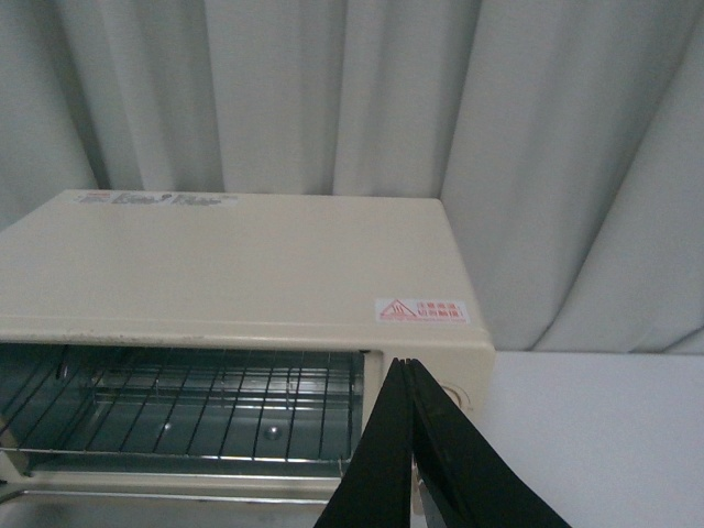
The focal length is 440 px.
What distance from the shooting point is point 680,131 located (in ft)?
1.123

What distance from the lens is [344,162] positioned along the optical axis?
0.387 m

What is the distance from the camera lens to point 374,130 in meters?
0.372

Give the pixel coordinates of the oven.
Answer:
(242, 264)

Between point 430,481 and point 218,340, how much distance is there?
186 millimetres

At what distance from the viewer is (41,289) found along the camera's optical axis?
0.895 ft

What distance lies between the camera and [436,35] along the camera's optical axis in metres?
0.334

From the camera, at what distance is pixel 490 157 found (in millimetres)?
375

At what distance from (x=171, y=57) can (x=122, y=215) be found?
0.134 meters

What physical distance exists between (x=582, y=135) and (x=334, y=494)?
1.310 ft

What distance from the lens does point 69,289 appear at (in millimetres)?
273

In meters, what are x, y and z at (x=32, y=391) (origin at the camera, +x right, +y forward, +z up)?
(-0.243, 0.330, -0.093)

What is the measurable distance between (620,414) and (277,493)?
36.4 centimetres

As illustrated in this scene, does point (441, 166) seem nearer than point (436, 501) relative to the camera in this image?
No

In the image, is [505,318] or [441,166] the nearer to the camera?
[441,166]

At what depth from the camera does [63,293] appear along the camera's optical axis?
271 mm

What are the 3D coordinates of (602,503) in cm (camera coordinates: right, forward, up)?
(21.7, 37.7, -20.4)

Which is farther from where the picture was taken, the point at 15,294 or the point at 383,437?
the point at 15,294
